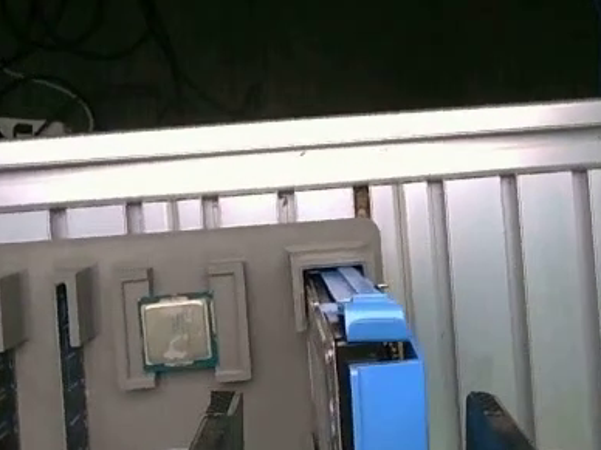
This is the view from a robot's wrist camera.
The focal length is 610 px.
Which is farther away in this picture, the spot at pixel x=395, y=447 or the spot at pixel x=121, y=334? the spot at pixel x=121, y=334
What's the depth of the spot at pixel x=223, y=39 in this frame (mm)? roughly 1124 mm
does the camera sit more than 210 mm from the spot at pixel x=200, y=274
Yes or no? yes
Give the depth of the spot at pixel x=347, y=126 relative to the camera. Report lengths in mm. roughly 320 mm
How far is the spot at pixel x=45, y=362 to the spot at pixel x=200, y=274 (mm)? roughly 90 mm
